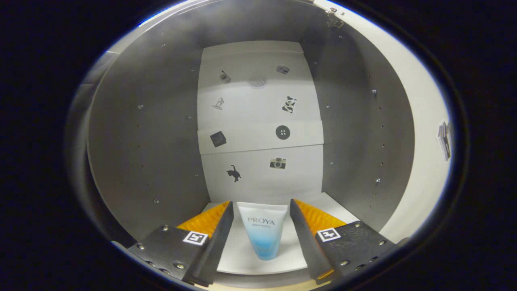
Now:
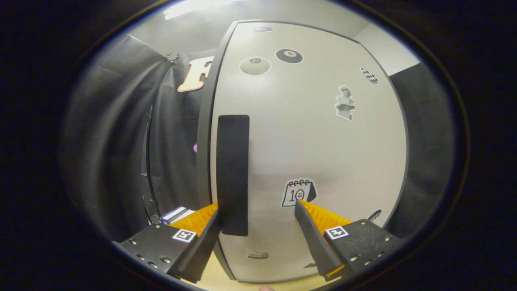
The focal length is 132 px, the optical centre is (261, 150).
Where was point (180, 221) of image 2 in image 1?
on the gripper
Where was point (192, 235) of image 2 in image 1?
on the gripper
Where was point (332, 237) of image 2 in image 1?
on the gripper
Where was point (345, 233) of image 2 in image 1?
on the gripper
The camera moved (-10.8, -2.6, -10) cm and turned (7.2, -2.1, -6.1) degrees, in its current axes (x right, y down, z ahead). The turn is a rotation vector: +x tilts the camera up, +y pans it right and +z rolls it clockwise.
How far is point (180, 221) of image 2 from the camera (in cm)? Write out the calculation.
Match in image 1: it moves with the camera, so can't triangulate
Depth by eye ≈ 8.3 cm
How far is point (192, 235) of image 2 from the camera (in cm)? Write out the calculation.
Match in image 1: it moves with the camera, so can't triangulate
Depth by eye ≈ 6.4 cm
